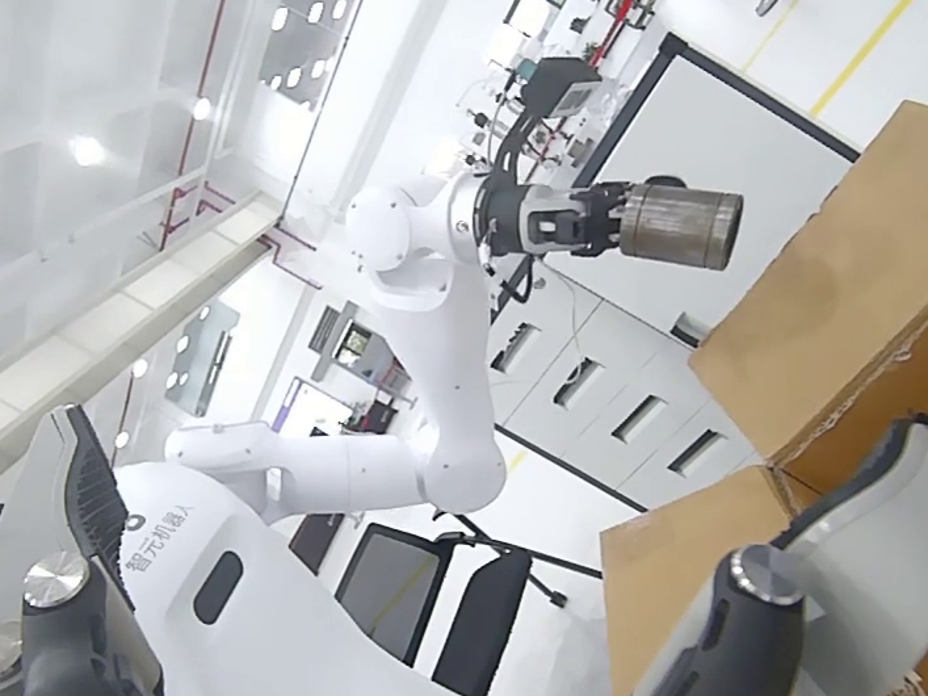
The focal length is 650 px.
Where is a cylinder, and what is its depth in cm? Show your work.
Pixel: (674, 223)
Edges: (622, 214), (737, 234)
Span in the image = sqrt((737 - 622)**2 + (234 - 214)**2) = 117 px
Physical span ~ 7.5 cm
Depth = focal length * physical span / span in the image = 650 * 7.5 / 117 = 41.7 cm
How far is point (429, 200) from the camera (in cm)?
56.0
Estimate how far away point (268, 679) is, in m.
0.45
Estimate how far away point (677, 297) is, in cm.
95.9
